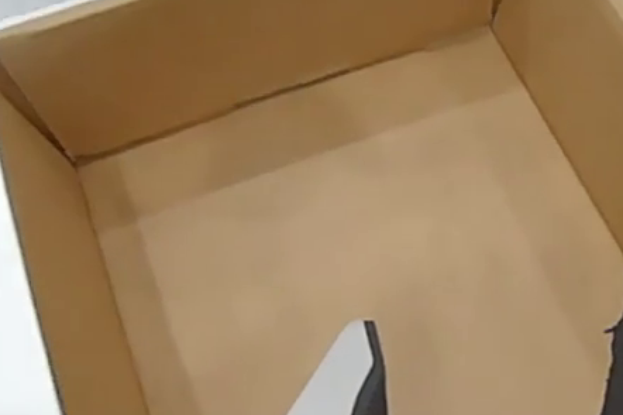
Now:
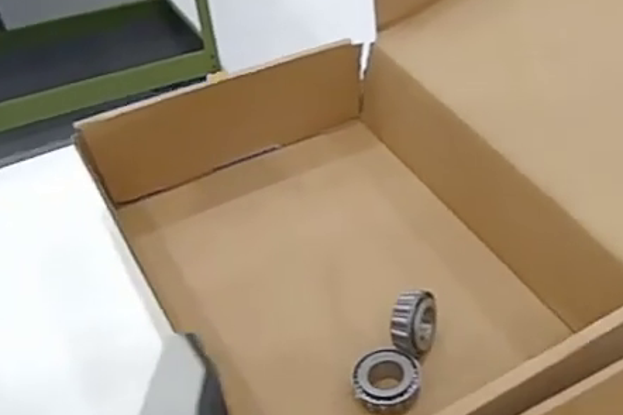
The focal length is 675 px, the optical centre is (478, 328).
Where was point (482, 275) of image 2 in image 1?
out of view
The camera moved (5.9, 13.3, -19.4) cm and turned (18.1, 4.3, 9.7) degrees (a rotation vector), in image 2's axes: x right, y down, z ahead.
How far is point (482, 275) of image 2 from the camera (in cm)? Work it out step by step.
In image 1: out of view, so can't triangulate
Depth by eye ≈ 43.4 cm
